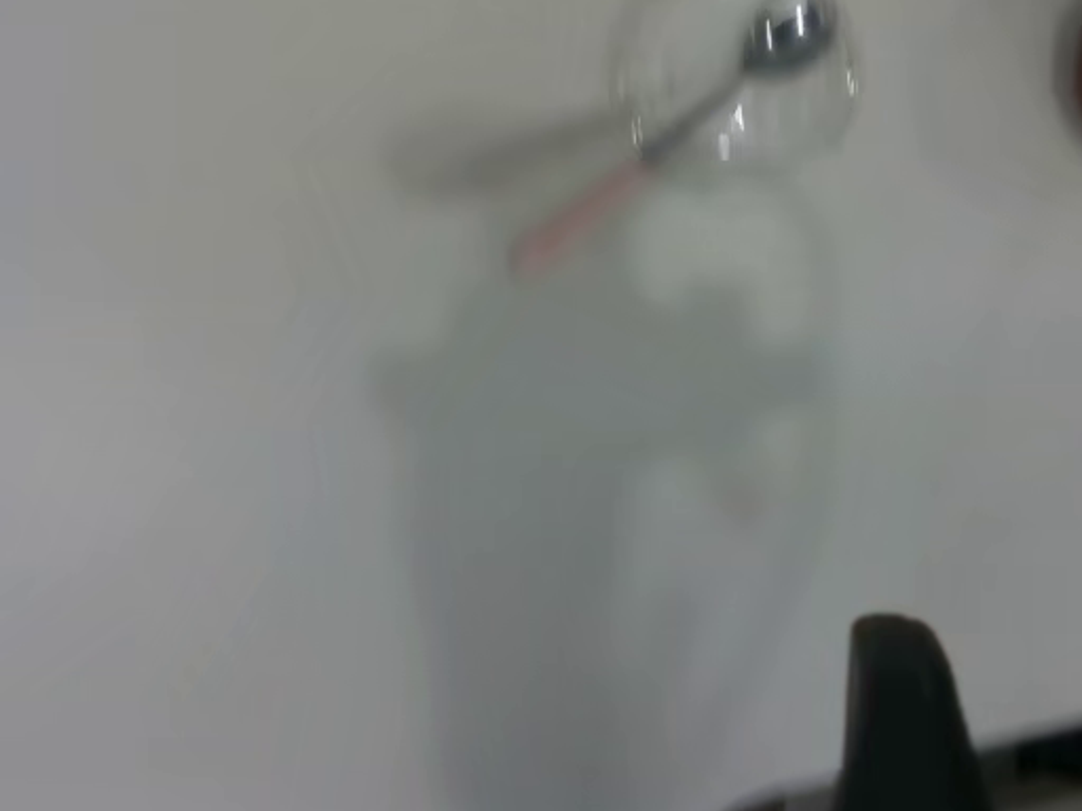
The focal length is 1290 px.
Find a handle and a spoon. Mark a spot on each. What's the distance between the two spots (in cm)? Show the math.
Handle: pixel (542, 243), depth ≈ 47.5 cm
Spoon: pixel (791, 32), depth ≈ 46.7 cm
Gap in the image plane ≈ 11.8 cm
Depth gap = 47.5 − 46.7 = 0.8 cm
Straight-line distance = √(gap in the image plane² + depth gap²) = √(11.8² + 0.8²) = 11.8 cm
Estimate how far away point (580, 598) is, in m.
0.50
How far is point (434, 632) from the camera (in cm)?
49.5
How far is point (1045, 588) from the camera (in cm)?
50.9
